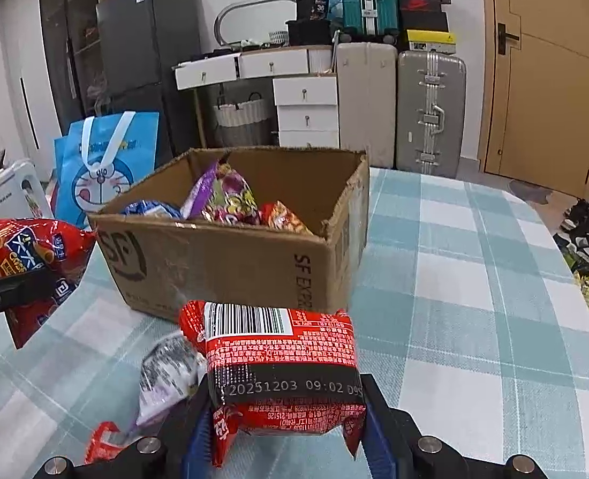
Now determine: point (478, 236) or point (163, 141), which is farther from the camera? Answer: point (163, 141)
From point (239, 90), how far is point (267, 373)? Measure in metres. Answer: 2.68
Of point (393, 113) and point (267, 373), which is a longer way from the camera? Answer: point (393, 113)
